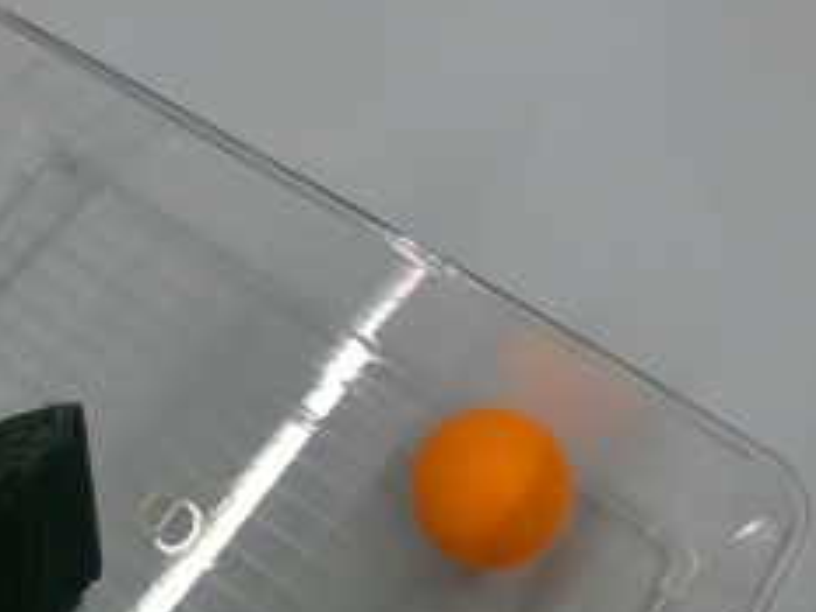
[request] Tell me the width of the small orange ball in the real world. I need it in inches.
[reply] To grasp the small orange ball, the gripper must open about 1.5 inches.
[request] What's the depth of the small orange ball in this frame, in inches?
[reply] The estimated depth of the small orange ball from the camera is 6.9 inches.
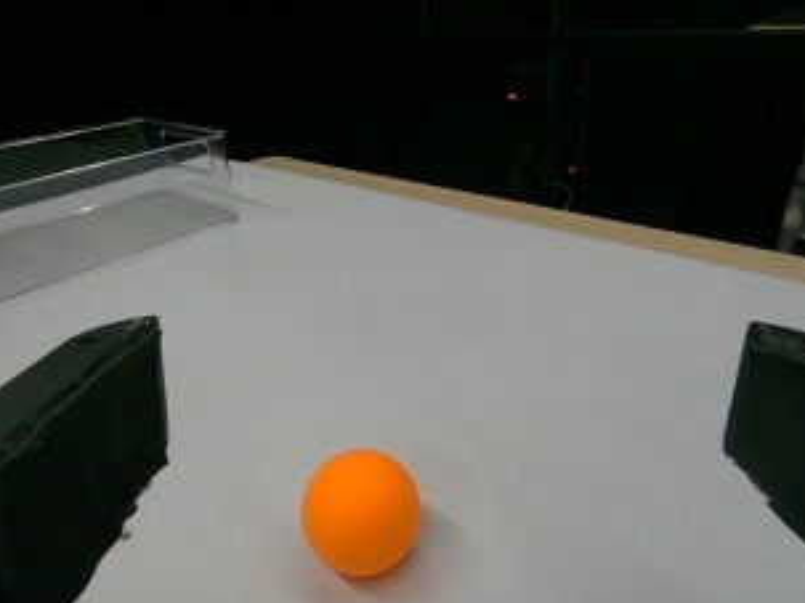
[request] Tell me the width of the orange ball in the real world. I need it in inches.
[reply] To grasp the orange ball, the gripper must open about 1.5 inches.
[request] What's the depth of the orange ball in this frame, in inches?
[reply] The estimated depth of the orange ball from the camera is 7.0 inches.
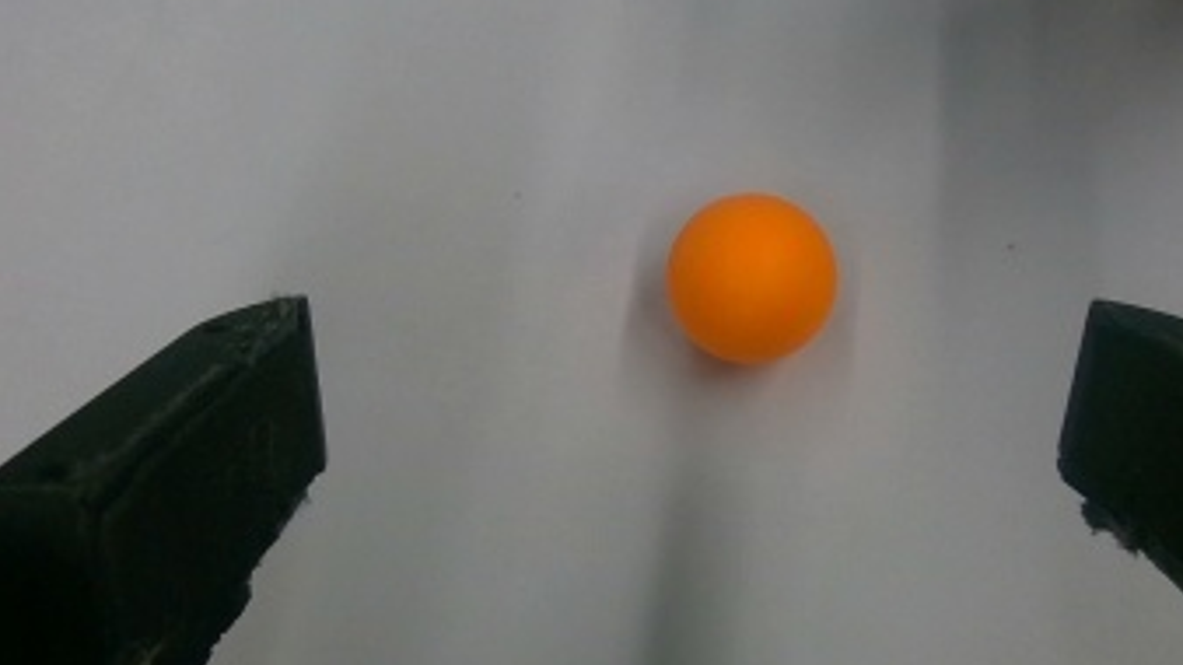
[request] What's the depth of the orange ball in this frame, in inches?
[reply] The estimated depth of the orange ball from the camera is 6.4 inches.
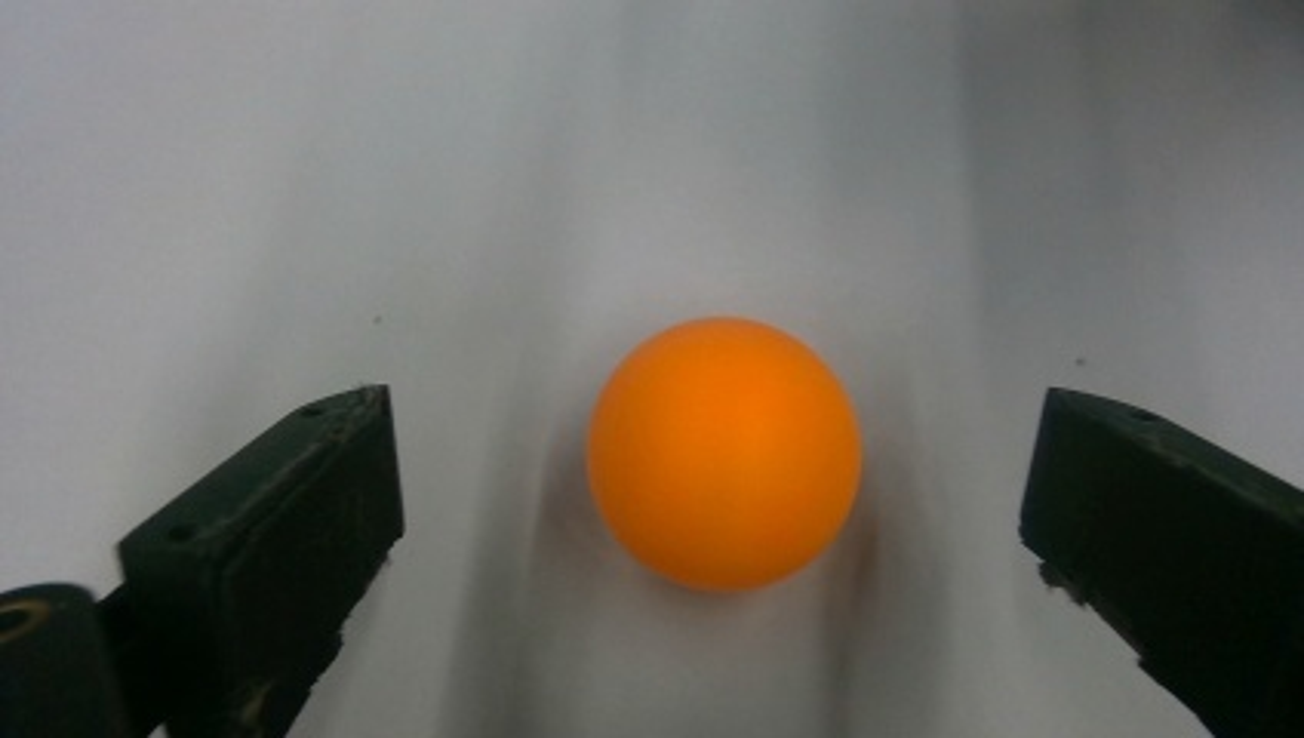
[request] What's the depth of the orange ball in this frame, in inches?
[reply] The estimated depth of the orange ball from the camera is 3.2 inches.
